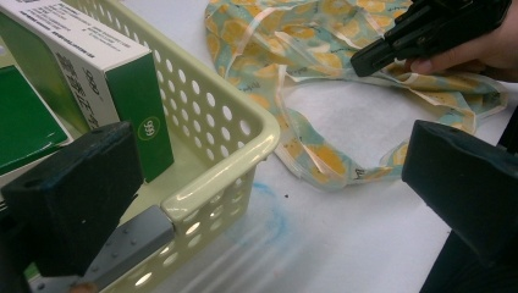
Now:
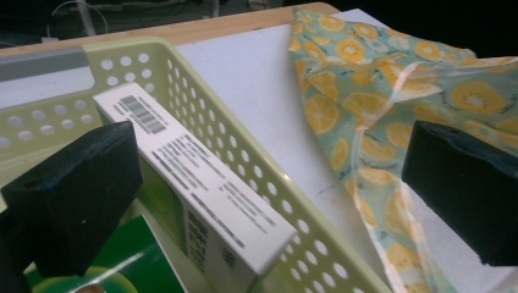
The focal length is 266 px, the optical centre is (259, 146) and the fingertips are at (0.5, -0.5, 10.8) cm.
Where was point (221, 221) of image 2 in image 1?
[76, 44]
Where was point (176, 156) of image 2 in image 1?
[44, 14]
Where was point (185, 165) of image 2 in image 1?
[53, 18]
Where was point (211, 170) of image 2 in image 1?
[79, 21]
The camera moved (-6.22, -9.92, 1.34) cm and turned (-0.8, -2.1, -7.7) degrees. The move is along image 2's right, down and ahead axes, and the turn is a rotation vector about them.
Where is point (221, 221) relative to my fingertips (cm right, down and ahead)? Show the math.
Match in image 1: (76, 44)
Lens distortion: small
Corrected for the turn = (76, 44) rotated by (0.8, 2.1, 7.7) degrees = (104, 20)
Disparity in y = 20 - 221 = -201 px
Pixels from centre = 20 - 146 = -126 px
Depth = (focal length * move down - pixels from centre * move ahead) / disparity = (266 * (-9.92) - (-126) * 1.34) / (-201) = (-2638.72 - (-168.84)) / (-201) = -2469.88 / (-201) = 12.3 cm
Right of the camera = (x - centre x) * depth / focal length = (221 - 259) * 12.3 / 266 = -1.8 cm
Down from the camera = (y - centre y) * depth / focal length = (221 - 146) * 12.3 / 266 = 3.5 cm
From the fingertips = (right, down, depth) - fingertips = (-1.8, 3.5, 12.3) - (0.5, -0.5, 10.8) = (-2.3, 4.0, 1.5) cm
Would closing now pinch that exact spot? no
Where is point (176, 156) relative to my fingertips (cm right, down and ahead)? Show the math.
Match in image 1: (44, 14)
Lens distortion: small
Corrected for the turn = (44, 14) rotated by (0.8, 2.1, 7.7) degrees = (77, -14)
Disparity in y = -14 - 156 = -170 px
Pixels from centre = -14 - 146 = -160 px
Depth = (focal length * move down - pixels from centre * move ahead) / disparity = (266 * (-9.92) - (-160) * 1.34) / (-170) = (-2638.72 - (-214.4)) / (-170) = -2424.32 / (-170) = 14.3 cm
Right of the camera = (x - centre x) * depth / focal length = (176 - 259) * 14.3 / 266 = -4.5 cm
Down from the camera = (y - centre y) * depth / focal length = (156 - 146) * 14.3 / 266 = 0.5 cm
From the fingertips = (right, down, depth) - fingertips = (-4.5, 0.5, 14.3) - (0.5, -0.5, 10.8) = (-5.0, 1.0, 3.5) cm
Would closing now pinch that exact spot? no
